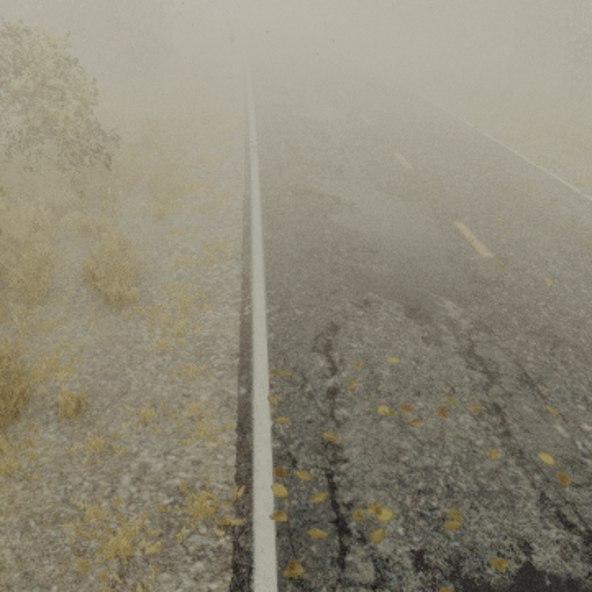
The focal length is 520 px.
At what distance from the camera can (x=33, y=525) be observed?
3.85m

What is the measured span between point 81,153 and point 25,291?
196 inches

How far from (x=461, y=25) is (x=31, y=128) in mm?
34816

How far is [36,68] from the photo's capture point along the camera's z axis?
34.8ft

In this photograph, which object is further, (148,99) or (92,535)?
(148,99)

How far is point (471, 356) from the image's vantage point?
20.4 ft

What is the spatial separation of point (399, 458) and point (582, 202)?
9582mm

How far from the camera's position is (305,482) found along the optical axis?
14.3ft

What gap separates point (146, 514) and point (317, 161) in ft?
35.1

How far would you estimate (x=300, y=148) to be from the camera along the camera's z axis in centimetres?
1448

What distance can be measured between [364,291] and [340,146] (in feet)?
26.8

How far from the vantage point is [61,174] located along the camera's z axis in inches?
448

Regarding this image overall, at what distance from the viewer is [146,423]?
505 cm

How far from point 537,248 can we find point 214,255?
210 inches

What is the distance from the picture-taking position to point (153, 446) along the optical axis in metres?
4.78

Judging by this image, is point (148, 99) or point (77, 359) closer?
point (77, 359)

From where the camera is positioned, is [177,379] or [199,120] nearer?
[177,379]

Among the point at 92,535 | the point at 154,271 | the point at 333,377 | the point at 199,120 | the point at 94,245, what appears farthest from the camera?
the point at 199,120

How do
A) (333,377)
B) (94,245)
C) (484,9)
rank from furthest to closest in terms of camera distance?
(484,9) → (94,245) → (333,377)

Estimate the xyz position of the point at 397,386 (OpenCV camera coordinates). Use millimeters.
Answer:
(1055, 985, 5639)

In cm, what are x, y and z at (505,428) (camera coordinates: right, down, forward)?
(198, 130, 514)

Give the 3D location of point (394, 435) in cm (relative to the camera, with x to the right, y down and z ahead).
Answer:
(91, 134, 495)
